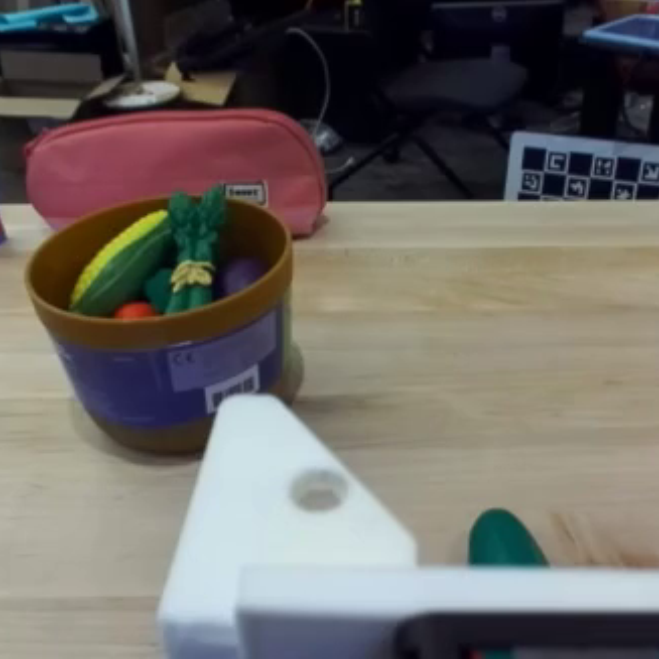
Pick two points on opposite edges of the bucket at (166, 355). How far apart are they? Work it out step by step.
Physical size ≈ 12.8 cm
Edges: (65, 370), (292, 261)
Size in the image = √((292 − 65)² + (370 − 261)²) = 252 px
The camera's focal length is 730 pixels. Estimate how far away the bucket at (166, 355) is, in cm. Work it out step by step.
Depth = focal length × physical size / size in the image = 730 × 12.8 / 252 = 37.1 cm
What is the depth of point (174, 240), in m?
0.42
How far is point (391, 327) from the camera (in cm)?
50.5
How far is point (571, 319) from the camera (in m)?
0.51
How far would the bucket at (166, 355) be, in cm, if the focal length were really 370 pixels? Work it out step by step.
Depth = focal length × physical size / size in the image = 370 × 12.8 / 252 = 18.8 cm
